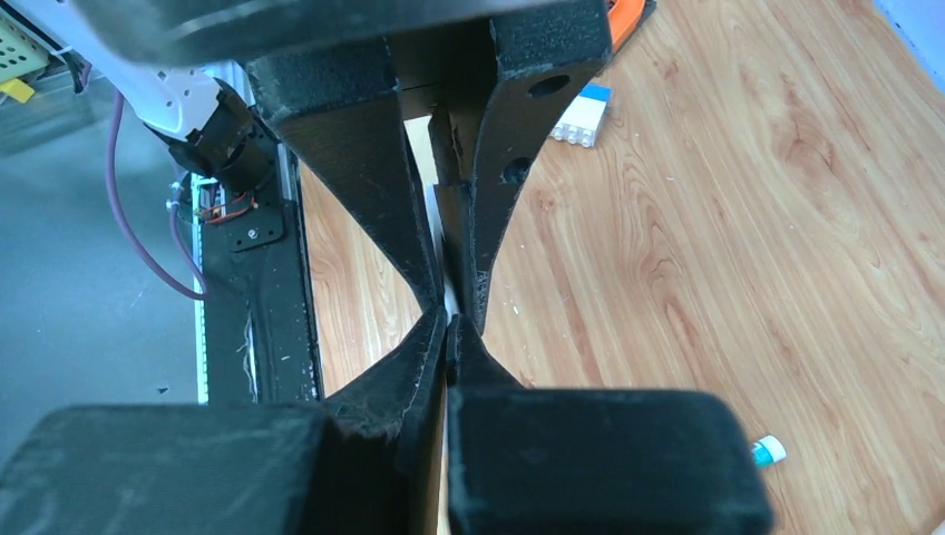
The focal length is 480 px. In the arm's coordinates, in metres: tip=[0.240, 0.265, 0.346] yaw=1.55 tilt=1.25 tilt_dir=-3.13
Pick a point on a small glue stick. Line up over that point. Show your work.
Small glue stick: at (769, 451)
Spot straight below the gripper: (503, 409)
Gap right in the image ≈ 0.223 m
Gap up in the image ≈ -0.039 m
Image right, in the arm's axes = (cos(yaw), sin(yaw)) = (cos(1.55), sin(1.55)) = (0.021, 1.000)
Image up, in the arm's axes = (-sin(yaw), cos(yaw)) = (-1.000, 0.021)
Move = gap right × image right + gap up × image up = 0.223 × (0.021, 1.000) + (-0.039) × (-1.000, 0.021) = (0.044, 0.222) m
Target = tip + move = (0.240, 0.265) + (0.044, 0.222) = (0.284, 0.487) m
Length of the move = √(0.044² + 0.222²) = 0.226 m
Lined up before moving (within 0.02 m)? 0.226 ≥ 0.02, so no
